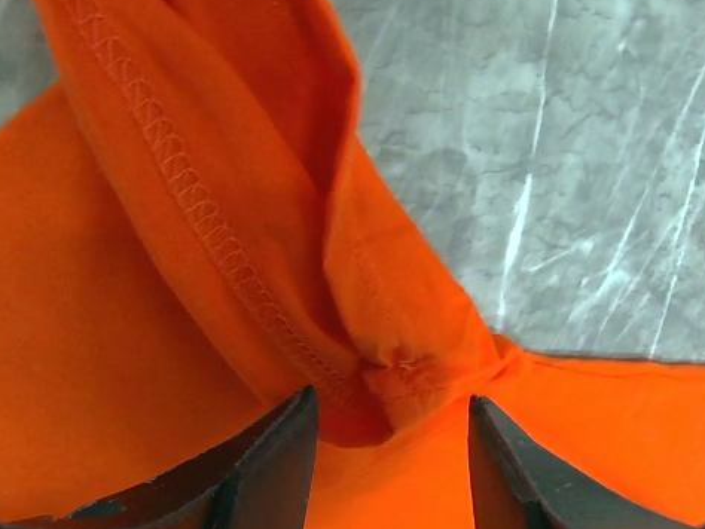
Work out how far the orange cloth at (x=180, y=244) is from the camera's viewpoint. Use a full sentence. Measured from the camera, the orange cloth is 0.12 metres away.
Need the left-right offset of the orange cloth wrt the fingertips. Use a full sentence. With respect to the gripper tips, the lateral displacement of the orange cloth is 0.04 metres left.
